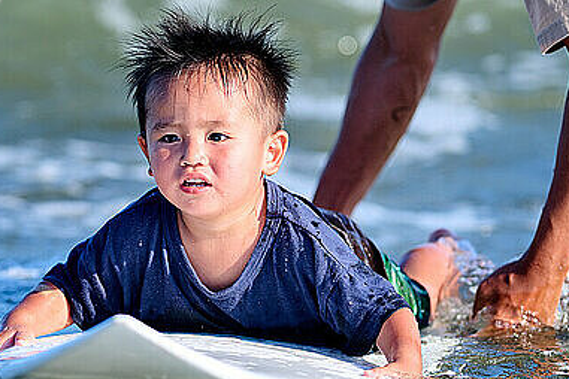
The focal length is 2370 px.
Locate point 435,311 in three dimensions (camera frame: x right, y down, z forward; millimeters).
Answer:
(406, 328, 6407)

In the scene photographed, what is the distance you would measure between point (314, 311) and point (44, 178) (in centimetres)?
735

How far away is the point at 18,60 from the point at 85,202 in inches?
270

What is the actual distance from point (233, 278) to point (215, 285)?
45 millimetres

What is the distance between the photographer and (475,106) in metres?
15.6

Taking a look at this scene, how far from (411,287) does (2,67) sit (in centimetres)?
1191

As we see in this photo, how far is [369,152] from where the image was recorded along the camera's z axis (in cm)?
731

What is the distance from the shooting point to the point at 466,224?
33.4ft

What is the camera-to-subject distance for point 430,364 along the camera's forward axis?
521cm

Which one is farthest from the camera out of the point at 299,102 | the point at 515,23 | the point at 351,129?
the point at 515,23

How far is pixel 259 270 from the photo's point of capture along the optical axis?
5.17 m

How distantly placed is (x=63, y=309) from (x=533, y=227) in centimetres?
489

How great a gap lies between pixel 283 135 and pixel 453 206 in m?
5.86

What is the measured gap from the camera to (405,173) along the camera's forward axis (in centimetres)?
1258

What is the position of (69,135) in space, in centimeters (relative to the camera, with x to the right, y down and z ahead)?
(-133, -34, 1465)

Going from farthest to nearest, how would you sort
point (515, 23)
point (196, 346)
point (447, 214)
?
point (515, 23) > point (447, 214) > point (196, 346)

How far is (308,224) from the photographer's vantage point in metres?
5.26

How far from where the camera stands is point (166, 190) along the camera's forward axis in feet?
16.2

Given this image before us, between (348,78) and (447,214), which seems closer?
(447,214)

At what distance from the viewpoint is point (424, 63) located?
7.33 m

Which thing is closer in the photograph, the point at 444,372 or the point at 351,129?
the point at 444,372

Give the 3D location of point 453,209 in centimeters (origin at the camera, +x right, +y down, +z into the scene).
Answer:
(78, 9, 1093)

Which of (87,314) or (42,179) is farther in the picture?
(42,179)
